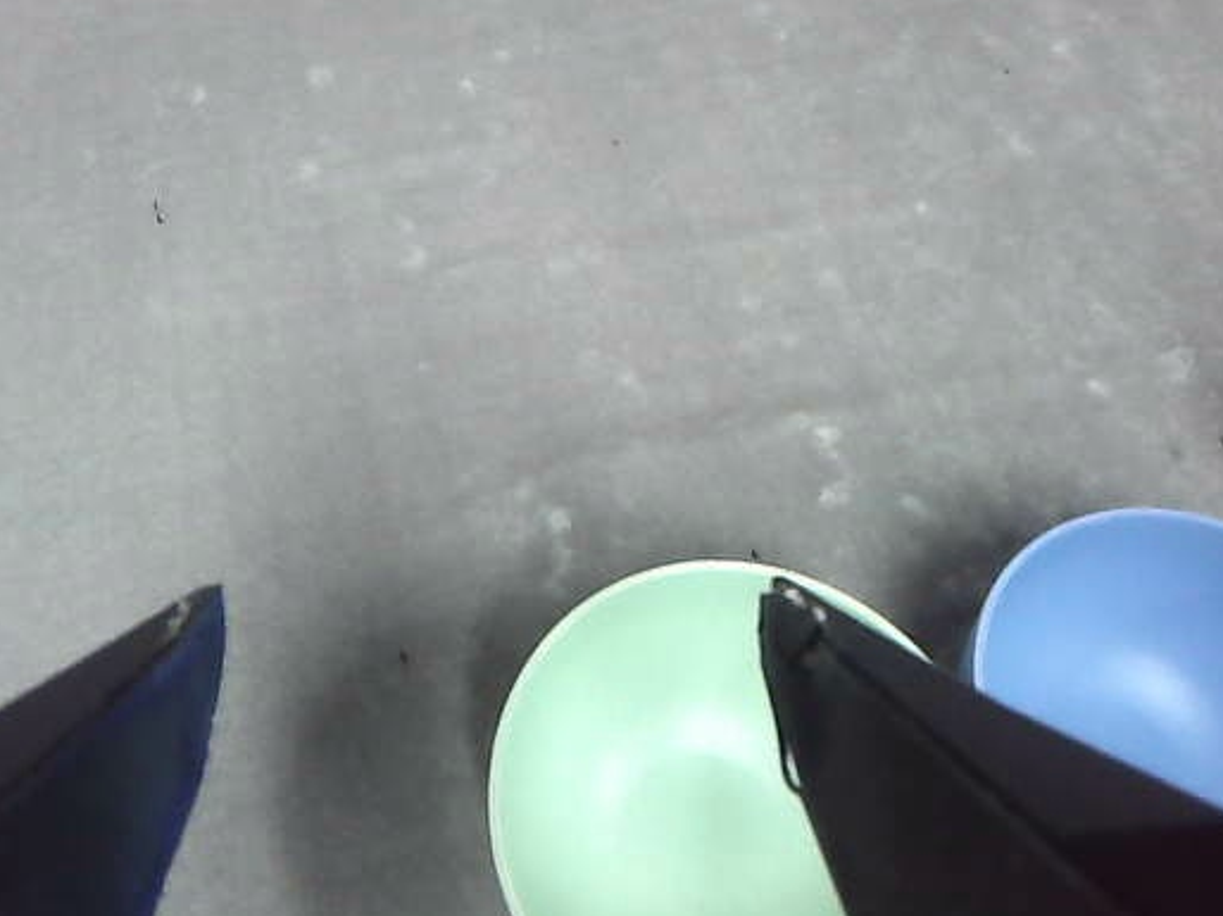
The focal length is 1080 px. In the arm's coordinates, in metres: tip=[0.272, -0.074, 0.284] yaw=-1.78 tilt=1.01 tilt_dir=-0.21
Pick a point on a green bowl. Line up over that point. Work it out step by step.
Green bowl: at (655, 776)
Going straight down, the gripper lands: below the image
Gap right in the image ≈ 0.057 m
Gap up in the image ≈ 0.067 m
Image right, in the arm's axes = (cos(yaw), sin(yaw)) = (cos(-1.78), sin(-1.78)) = (-0.208, -0.978)
Image up, in the arm's axes = (-sin(yaw), cos(yaw)) = (0.978, -0.208)
Move = gap right · image right + gap up · image up = 0.057 · (-0.208, -0.978) + 0.067 · (0.978, -0.208) = (0.054, -0.070) m
Goal = tip + move = (0.272, -0.074) + (0.054, -0.070) = (0.326, -0.144) m
Length of the move = √(0.054² + (-0.070)²) = 0.088 m
Already lined up (within 0.02 m)? 0.088 ≥ 0.02, so no
